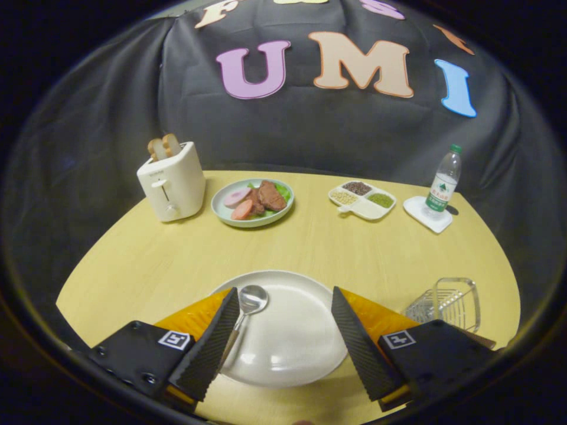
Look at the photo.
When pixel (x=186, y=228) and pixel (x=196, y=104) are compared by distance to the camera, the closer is pixel (x=186, y=228).
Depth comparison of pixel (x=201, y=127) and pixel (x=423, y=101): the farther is pixel (x=201, y=127).
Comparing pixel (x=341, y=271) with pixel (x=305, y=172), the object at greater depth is pixel (x=305, y=172).
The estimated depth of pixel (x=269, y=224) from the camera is 0.45 m.
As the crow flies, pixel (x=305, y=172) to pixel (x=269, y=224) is 0.38 m.
